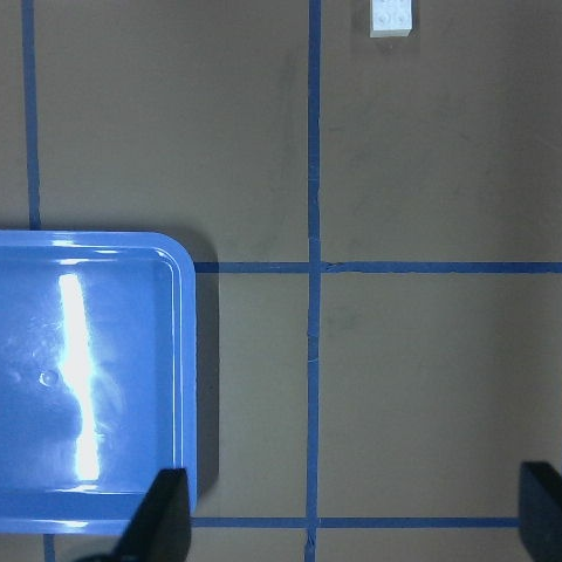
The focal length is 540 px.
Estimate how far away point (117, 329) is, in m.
0.487
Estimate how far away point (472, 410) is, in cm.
49.9
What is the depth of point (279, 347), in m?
0.491
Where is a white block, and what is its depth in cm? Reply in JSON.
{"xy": [390, 20], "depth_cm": 44.2}
